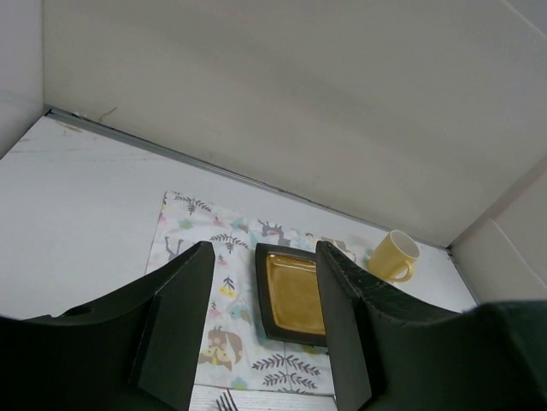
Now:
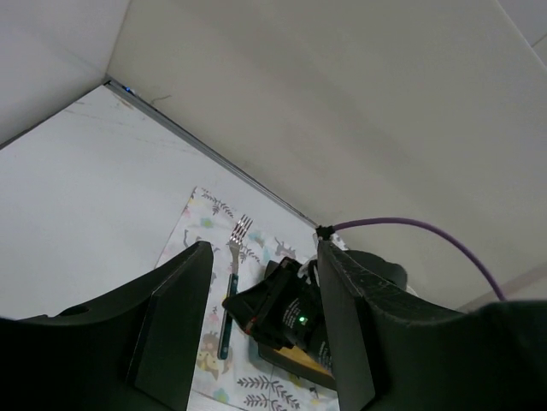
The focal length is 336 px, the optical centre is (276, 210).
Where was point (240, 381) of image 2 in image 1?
[255, 365]
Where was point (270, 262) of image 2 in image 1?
[258, 245]
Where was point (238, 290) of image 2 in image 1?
[233, 280]
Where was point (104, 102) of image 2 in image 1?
[50, 133]
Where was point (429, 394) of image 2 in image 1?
on the gripper
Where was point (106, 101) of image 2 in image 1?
[51, 131]
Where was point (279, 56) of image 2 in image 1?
[210, 38]
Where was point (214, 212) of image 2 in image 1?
[191, 212]
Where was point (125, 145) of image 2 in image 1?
[82, 171]
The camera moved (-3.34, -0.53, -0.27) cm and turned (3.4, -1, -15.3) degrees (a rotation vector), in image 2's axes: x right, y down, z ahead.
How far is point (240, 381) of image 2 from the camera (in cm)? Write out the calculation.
In image 1: (255, 365)
Lens distortion: small
With the camera's turn undone = (255, 365) rotated by (-3.4, 1, 15.3) degrees = (216, 379)
Shift in x = 216 - 240 = -24 px
Pixels from centre = 216 - 276 = -60 px
Depth = (focal length * move right - pixels from centre * move ahead) / shift = (336 * (-3.34) - (-60) * (-0.27)) / (-24) = (-1122.24 - 16.2) / (-24) = -1138.44 / (-24) = 47.4 cm
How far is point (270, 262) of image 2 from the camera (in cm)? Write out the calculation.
In image 1: (258, 245)
Lens distortion: small
With the camera's turn undone = (258, 245) rotated by (-3.4, 1, 15.3) degrees = (252, 260)
Shift in x = 252 - 270 = -18 px
Pixels from centre = 252 - 276 = -24 px
Depth = (focal length * move right - pixels from centre * move ahead) / shift = (336 * (-3.34) - (-24) * (-0.27)) / (-18) = (-1122.24 - 6.48) / (-18) = -1128.72 / (-18) = 62.7 cm
